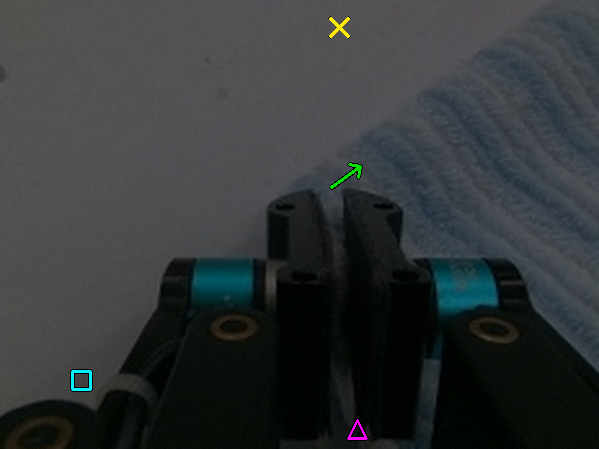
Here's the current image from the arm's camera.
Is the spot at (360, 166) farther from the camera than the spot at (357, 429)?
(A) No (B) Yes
B
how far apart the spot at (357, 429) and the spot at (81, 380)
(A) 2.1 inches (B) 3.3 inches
A
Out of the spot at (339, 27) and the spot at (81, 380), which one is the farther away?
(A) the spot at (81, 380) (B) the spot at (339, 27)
B
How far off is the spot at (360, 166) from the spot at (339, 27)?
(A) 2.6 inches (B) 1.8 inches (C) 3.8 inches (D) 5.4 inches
A
